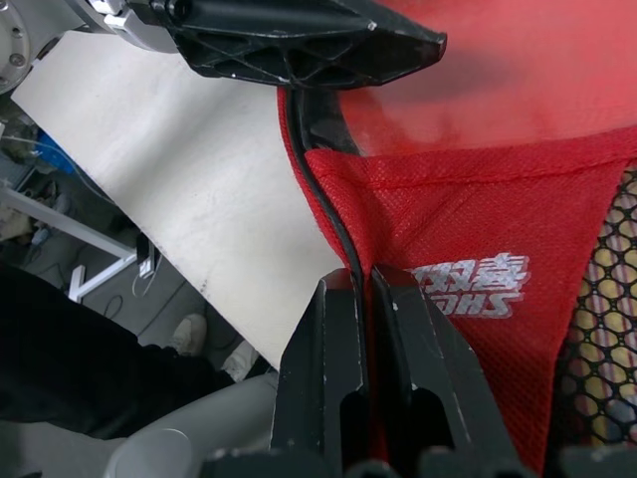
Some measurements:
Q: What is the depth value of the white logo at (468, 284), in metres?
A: 0.095 metres.
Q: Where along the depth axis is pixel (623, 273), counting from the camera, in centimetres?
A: 9.0 centimetres.
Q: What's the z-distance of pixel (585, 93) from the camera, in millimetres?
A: 113 millimetres.
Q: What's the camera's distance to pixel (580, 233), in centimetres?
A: 9.0 centimetres.
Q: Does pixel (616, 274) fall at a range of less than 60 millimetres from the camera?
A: No.
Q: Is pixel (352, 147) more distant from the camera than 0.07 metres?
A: Yes.
